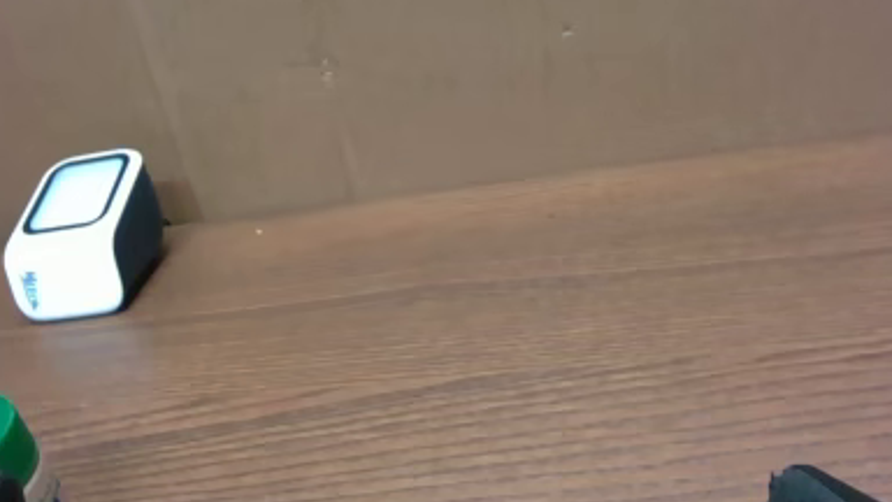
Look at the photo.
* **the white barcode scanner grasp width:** 4.5 in
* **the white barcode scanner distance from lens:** 21.4 in
